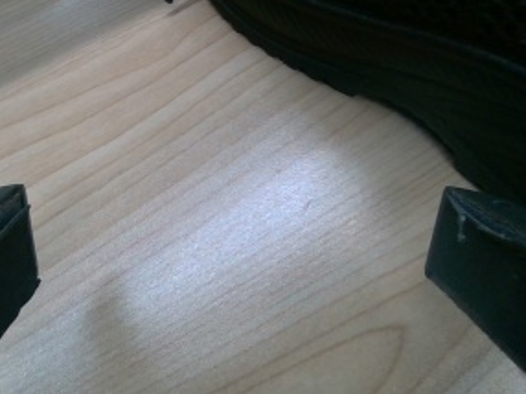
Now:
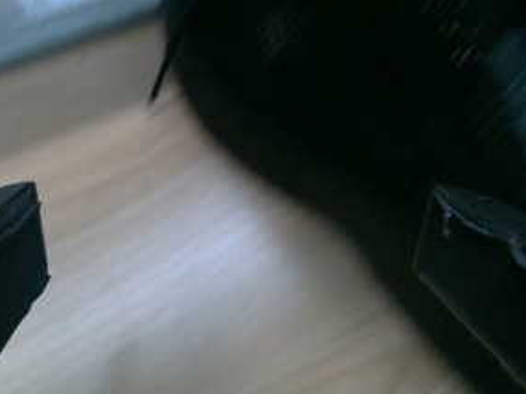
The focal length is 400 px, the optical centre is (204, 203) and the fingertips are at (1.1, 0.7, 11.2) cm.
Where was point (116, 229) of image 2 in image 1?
[139, 143]
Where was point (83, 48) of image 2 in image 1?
out of view
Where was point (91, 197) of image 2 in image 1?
[108, 113]
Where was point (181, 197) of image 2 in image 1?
[210, 102]
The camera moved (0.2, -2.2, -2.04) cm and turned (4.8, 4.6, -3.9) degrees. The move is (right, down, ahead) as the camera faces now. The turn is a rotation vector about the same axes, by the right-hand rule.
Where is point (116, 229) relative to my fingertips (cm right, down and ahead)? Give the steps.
Match in image 1: (139, 143)
Lens distortion: small
Corrected for the turn = (139, 143) rotated by (-4.8, -4.6, 3.9) degrees = (109, 171)
Shift in y = 171 - 229 = -58 px
Pixels from centre = 171 - 203 = -32 px
Depth = (focal length × move down - pixels from centre × move ahead) / shift = (400 × (-2.2) - (-32) × (-2.04)) / (-58) = (-880 - 65.28) / (-58) = -945.28 / (-58) = 16.3 cm
Right of the camera = (x - centre x) × depth / focal length = (116 - 204) × 16.3 / 400 = -3.6 cm
Down from the camera = (y - centre y) × depth / focal length = (229 - 203) × 16.3 / 400 = 1.1 cm
Offset = (right, down, depth) - fingertips = (-3.6, 1.1, 16.3) - (1.1, 0.7, 11.2) = (-4.7, 0.4, 5.1) cm
Between the fingers? no
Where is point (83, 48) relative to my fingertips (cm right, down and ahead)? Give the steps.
Match in image 1: out of view, so can't triangulate
Depth ≈ 20.9 cm
Right of the camera = (x - centre x) × depth / focal length = (83 - 204) × 20.9 / 400 = -6.3 cm
Down from the camera = (y - centre y) × depth / focal length = (48 - 203) × 20.9 / 400 = -8.1 cm
Offset = (right, down, depth) - fingertips = (-6.3, -8.1, 20.9) - (1.1, 0.7, 11.2) = (-7.4, -8.8, 9.7) cm
Between the fingers? no
